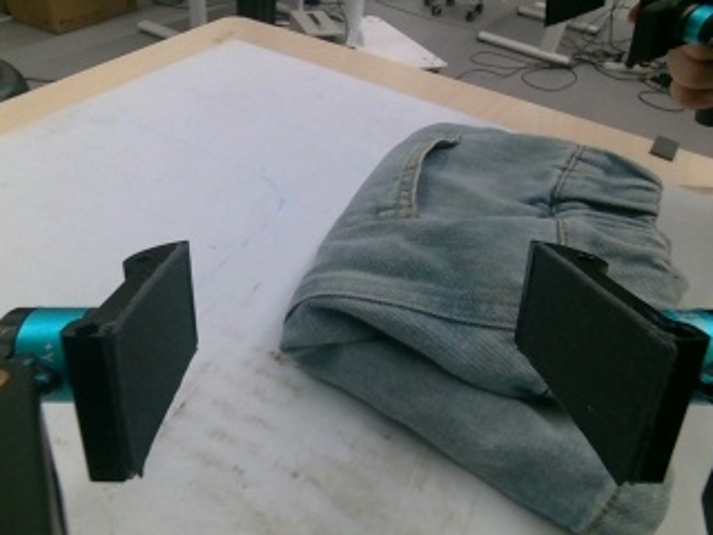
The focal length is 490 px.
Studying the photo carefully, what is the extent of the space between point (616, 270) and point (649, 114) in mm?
2449

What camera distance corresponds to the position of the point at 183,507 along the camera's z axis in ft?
0.559

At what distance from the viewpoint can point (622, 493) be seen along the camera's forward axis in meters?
0.175

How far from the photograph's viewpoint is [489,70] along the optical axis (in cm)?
236.4

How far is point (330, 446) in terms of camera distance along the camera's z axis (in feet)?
0.646

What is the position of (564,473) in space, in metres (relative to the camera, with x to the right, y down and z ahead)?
(0.074, 0.074, 0.179)

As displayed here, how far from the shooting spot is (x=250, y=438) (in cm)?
19.4

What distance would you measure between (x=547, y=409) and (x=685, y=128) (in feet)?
8.111

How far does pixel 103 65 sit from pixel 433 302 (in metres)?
0.397

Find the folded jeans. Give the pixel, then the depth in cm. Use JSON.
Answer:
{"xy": [464, 277], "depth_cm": 20.2}

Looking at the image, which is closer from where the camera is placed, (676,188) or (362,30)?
(676,188)

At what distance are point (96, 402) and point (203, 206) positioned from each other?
0.240 m

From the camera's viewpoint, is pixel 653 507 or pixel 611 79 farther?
pixel 611 79

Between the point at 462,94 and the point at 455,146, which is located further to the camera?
the point at 462,94

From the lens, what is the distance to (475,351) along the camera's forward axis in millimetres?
190

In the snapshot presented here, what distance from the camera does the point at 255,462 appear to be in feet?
0.613

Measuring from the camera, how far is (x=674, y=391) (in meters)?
0.073

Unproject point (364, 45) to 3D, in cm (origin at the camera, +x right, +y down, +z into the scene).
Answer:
(3.1, -98.3, 214.8)
